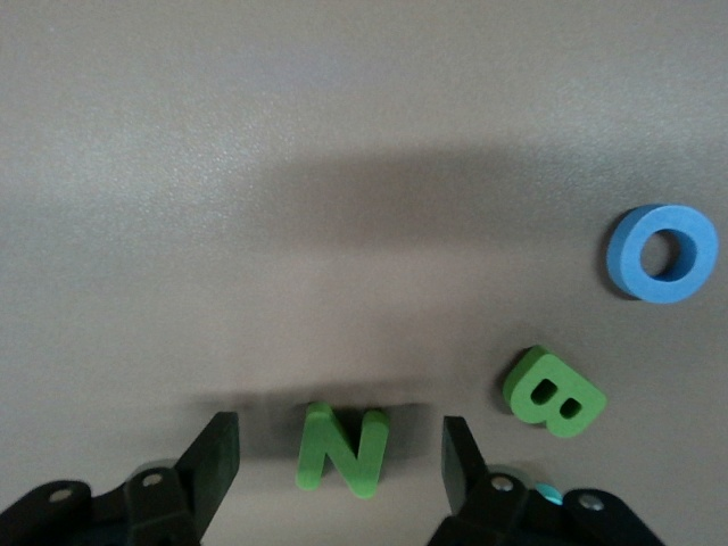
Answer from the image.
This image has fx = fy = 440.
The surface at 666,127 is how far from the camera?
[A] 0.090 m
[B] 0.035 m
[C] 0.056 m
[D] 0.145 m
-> [D] 0.145 m
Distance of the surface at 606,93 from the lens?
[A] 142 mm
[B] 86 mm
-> [A] 142 mm
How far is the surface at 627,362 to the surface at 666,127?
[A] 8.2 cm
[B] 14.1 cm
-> [A] 8.2 cm
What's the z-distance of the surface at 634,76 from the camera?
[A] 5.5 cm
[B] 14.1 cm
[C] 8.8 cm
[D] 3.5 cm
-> [B] 14.1 cm
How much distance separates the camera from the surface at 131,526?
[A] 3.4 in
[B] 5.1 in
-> [A] 3.4 in
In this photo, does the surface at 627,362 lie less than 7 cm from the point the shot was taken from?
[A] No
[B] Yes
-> [A] No
